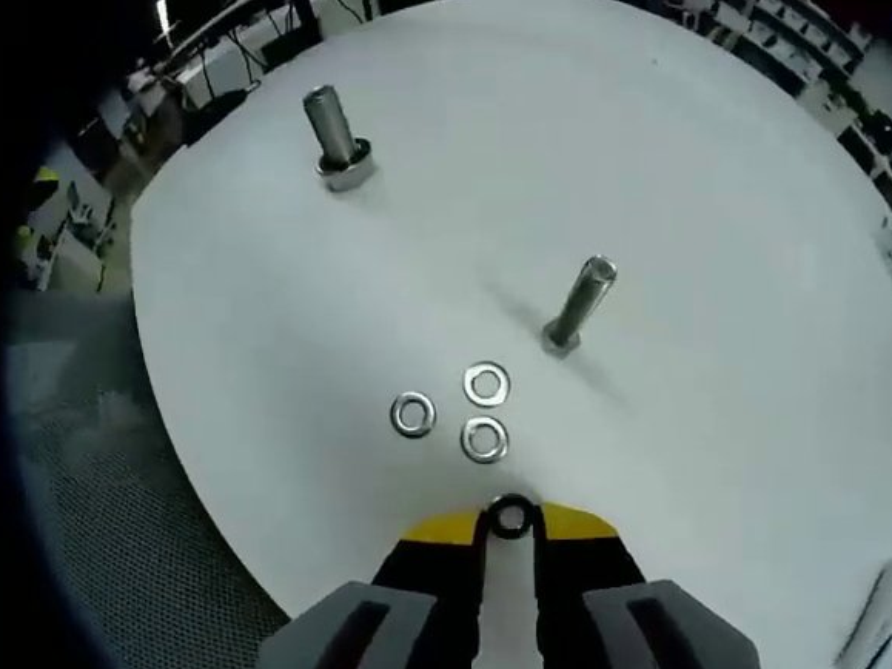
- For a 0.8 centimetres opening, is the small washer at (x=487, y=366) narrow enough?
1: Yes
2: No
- 2: No
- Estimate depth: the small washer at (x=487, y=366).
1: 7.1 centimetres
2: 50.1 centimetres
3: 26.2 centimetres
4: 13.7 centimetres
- 4: 13.7 centimetres
